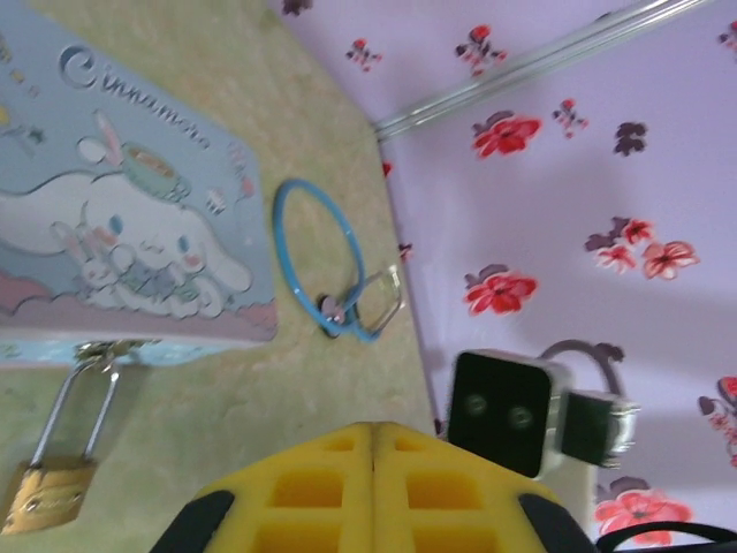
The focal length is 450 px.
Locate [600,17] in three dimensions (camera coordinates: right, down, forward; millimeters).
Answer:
(374, -416, 721)

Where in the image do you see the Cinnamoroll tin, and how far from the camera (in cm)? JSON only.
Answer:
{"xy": [128, 220], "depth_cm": 19.0}

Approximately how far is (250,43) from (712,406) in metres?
0.73

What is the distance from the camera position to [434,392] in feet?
2.48

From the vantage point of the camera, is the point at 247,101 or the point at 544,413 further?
the point at 247,101

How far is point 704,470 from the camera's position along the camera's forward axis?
23.12 inches

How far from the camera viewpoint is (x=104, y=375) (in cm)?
23.8

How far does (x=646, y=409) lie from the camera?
0.63 m

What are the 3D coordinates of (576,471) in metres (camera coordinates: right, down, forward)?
(0.075, 0.070, 0.161)

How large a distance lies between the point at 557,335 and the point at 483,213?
0.24 metres

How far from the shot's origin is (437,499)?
71 mm

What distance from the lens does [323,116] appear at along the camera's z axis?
24.74 inches

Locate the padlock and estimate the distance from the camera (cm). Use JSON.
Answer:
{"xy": [45, 494], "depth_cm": 18.3}

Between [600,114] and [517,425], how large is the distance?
71.8 cm

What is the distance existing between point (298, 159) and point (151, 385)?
0.33m

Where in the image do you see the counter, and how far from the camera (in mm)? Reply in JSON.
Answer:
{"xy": [232, 381], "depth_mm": 322}

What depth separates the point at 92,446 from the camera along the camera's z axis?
20.7cm

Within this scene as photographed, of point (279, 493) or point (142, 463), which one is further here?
point (142, 463)

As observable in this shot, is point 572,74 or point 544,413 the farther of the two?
point 572,74

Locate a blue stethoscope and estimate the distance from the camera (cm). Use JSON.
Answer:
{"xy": [313, 259], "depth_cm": 48.4}

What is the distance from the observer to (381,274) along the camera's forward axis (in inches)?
25.61
